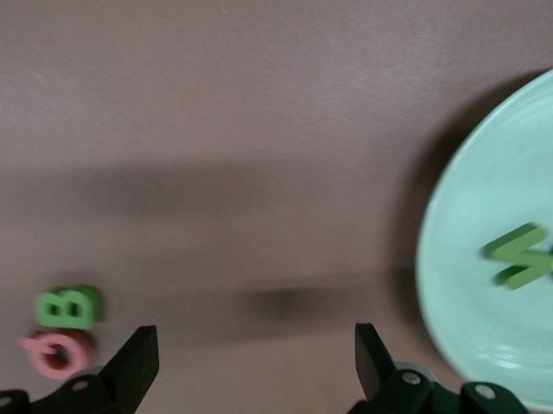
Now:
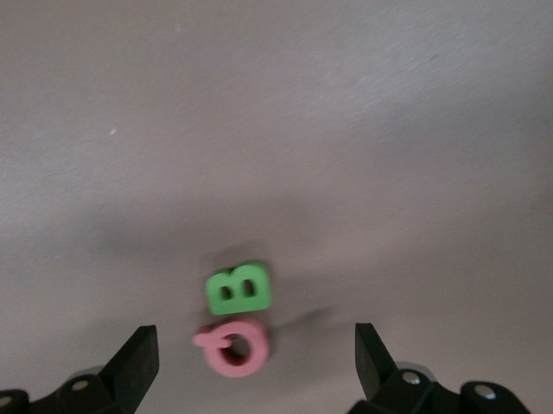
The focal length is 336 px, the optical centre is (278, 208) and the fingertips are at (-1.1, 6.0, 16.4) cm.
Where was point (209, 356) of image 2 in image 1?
[32, 357]
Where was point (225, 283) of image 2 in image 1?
[54, 301]
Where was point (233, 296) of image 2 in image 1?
[59, 313]
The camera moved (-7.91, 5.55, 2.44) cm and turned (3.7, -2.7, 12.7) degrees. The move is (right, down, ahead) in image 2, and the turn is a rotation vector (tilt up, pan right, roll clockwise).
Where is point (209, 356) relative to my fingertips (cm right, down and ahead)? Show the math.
Same point in image 1: (32, 357)
Lens distortion: small
Corrected for the turn = (32, 357) rotated by (-3.7, 2.7, -12.7) degrees = (88, 428)
Disparity in x = 88 - 209 = -121 px
Pixels from centre = 88 - 278 = -190 px
Depth = (focal length * move right - pixels from centre * move ahead) / disparity = (336 * (-7.91) - (-190) * 2.44) / (-121) = (-2657.76 - (-463.6)) / (-121) = -2194.16 / (-121) = 18.1 cm
Right of the camera = (x - centre x) * depth / focal length = (209 - 278) * 18.1 / 336 = -3.7 cm
Down from the camera = (y - centre y) * depth / focal length = (356 - 208) * 18.1 / 336 = 8.0 cm
Offset = (right, down, depth) - fingertips = (-3.7, 8.0, 18.1) - (-1.1, 6.0, 16.4) = (-2.6, 2.0, 1.7) cm
Would closing now pinch that exact spot? no
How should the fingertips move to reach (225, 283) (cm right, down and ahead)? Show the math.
Same point in image 1: (54, 301)
Lens distortion: small
Corrected for the turn = (54, 301) rotated by (-3.7, 2.7, -12.7) degrees = (99, 367)
Disparity in x = 99 - 225 = -126 px
Pixels from centre = 99 - 278 = -179 px
Depth = (focal length * move right - pixels from centre * move ahead) / disparity = (336 * (-7.91) - (-179) * 2.44) / (-126) = (-2657.76 - (-436.76)) / (-126) = -2221 / (-126) = 17.6 cm
Right of the camera = (x - centre x) * depth / focal length = (225 - 278) * 17.6 / 336 = -2.8 cm
Down from the camera = (y - centre y) * depth / focal length = (283 - 208) * 17.6 / 336 = 3.9 cm
Offset = (right, down, depth) - fingertips = (-2.8, 3.9, 17.6) - (-1.1, 6.0, 16.4) = (-1.7, -2.1, 1.2) cm
Would closing now pinch that exact spot? no
